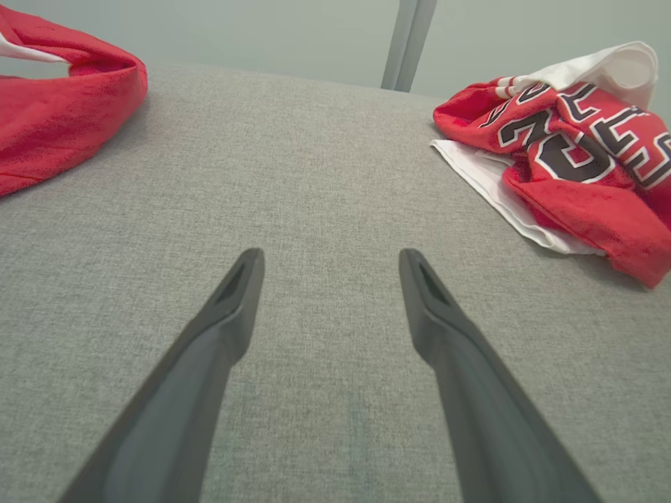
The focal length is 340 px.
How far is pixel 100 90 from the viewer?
0.194 meters

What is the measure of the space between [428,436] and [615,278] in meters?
0.167

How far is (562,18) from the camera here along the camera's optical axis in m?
0.642

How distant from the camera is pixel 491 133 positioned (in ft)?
0.872

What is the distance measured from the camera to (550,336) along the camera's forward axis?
0.183m

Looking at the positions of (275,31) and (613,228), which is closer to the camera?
(613,228)

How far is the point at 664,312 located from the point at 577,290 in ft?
0.187

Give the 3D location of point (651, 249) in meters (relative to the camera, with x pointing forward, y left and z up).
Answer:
(0.192, -0.179, 0.001)

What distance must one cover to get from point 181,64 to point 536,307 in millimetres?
414

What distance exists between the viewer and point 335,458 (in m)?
0.136

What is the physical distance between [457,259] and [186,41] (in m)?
0.692

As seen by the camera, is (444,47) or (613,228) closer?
(613,228)

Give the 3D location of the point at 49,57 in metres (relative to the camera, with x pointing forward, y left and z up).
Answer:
(0.190, 0.176, 0.120)

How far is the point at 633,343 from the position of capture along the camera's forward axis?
0.188 m

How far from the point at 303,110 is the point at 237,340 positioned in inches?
10.96

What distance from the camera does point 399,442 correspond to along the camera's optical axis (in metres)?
0.143

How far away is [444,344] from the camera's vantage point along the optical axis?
0.076m

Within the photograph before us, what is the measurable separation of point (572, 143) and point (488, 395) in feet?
0.781

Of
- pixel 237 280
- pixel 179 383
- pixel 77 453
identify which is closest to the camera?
pixel 179 383

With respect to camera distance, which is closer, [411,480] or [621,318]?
[411,480]

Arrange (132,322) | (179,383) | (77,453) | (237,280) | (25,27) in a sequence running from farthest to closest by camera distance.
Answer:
(25,27) → (132,322) → (77,453) → (237,280) → (179,383)

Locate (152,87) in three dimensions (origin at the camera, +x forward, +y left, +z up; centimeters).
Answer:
(30.6, 17.4, 15.6)

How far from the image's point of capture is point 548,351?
0.177 m
